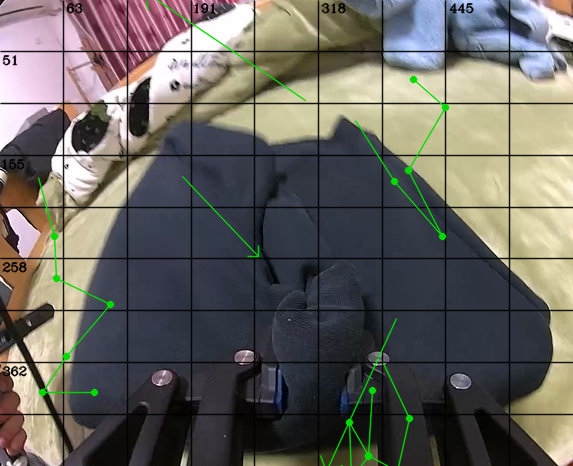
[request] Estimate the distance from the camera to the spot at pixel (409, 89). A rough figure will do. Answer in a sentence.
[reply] Along the camera's viewing axis, the spot at pixel (409, 89) is 36cm out.
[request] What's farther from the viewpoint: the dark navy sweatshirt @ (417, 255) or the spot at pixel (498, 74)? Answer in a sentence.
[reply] In this photo, of the dark navy sweatshirt @ (417, 255) and the spot at pixel (498, 74), the more distant one is the spot at pixel (498, 74).
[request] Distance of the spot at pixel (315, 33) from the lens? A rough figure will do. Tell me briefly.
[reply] The spot at pixel (315, 33) sits 46cm from the camera.
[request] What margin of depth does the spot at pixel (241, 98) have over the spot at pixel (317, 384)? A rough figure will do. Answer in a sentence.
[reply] Behind the spot at pixel (317, 384), at a greater camera distance, sits the spot at pixel (241, 98), by 50cm.
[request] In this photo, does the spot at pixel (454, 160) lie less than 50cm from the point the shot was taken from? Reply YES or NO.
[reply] YES
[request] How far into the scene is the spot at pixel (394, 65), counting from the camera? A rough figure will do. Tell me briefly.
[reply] The scene depth at the spot at pixel (394, 65) is 44cm.
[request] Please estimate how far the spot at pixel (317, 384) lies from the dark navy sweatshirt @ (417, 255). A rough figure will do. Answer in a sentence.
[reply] The Euclidean distance from the spot at pixel (317, 384) to the dark navy sweatshirt @ (417, 255) measures 12cm.
